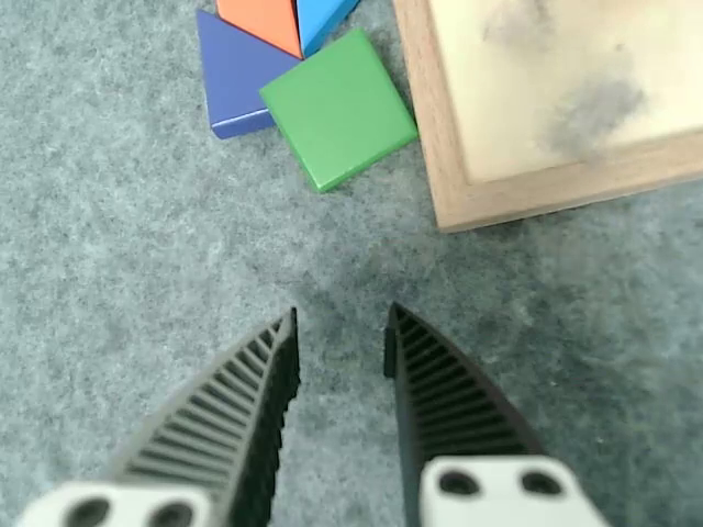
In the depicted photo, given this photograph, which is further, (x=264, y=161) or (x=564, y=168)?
(x=264, y=161)

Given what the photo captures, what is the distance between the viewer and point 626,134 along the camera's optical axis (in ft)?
0.425

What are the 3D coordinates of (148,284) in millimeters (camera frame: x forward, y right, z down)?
(165, -67, 5)

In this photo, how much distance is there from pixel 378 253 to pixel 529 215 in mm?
43

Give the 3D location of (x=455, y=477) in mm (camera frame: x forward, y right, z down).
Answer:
(72, 15, 30)

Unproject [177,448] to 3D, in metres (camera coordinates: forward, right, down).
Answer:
(0.085, -0.029, 0.031)

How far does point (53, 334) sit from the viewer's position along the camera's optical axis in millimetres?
173

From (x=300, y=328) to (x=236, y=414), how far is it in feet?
0.192

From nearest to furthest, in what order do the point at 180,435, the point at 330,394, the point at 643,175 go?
the point at 180,435 → the point at 643,175 → the point at 330,394

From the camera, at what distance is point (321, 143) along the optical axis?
0.468ft

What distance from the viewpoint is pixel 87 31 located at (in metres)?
0.187

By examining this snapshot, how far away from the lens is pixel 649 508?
0.398ft

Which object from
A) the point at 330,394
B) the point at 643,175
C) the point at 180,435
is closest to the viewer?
the point at 180,435

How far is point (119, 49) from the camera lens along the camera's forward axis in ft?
0.594

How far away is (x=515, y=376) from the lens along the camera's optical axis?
133 mm

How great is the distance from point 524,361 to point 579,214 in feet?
0.139

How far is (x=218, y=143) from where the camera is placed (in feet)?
0.540

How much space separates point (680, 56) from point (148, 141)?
162 mm

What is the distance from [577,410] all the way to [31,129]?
0.678 ft

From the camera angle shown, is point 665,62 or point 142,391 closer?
point 665,62

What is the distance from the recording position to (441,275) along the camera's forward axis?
0.141 meters

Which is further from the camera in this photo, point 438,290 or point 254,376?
point 438,290

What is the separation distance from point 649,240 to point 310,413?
0.104 metres
